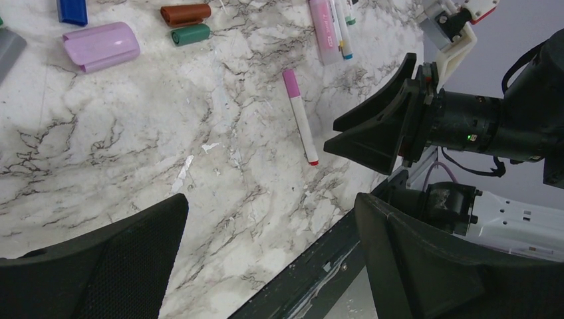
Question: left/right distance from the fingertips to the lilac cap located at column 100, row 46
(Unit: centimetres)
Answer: left by 10.6

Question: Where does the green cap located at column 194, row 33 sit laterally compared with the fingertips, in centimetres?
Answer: left by 6.4

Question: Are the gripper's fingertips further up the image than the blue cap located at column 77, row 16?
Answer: no

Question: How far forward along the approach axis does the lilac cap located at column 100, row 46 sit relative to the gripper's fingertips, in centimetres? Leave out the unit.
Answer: 8.9

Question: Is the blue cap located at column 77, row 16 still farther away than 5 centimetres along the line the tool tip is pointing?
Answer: yes

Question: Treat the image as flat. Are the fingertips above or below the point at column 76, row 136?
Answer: below

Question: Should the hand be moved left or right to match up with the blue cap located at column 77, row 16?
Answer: left

